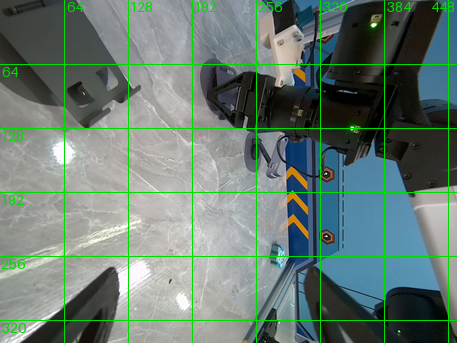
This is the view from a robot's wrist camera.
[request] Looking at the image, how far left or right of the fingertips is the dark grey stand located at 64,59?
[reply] Left: 4.3 inches
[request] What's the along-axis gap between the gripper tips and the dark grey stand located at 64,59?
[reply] 3.9 inches
